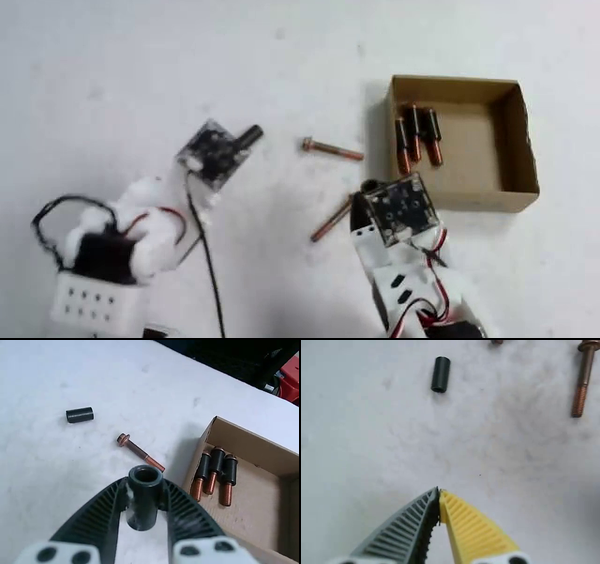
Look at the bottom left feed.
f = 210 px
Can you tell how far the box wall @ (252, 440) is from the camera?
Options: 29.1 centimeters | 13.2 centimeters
29.1 centimeters
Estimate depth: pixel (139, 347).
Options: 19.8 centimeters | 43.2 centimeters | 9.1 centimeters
43.2 centimeters
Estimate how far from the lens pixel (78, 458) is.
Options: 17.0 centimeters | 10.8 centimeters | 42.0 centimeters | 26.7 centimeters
26.7 centimeters
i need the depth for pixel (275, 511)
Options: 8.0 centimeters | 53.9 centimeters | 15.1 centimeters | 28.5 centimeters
28.5 centimeters
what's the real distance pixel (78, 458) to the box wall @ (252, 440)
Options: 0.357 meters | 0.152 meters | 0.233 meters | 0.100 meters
0.233 meters
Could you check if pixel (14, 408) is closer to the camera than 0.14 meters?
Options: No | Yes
No
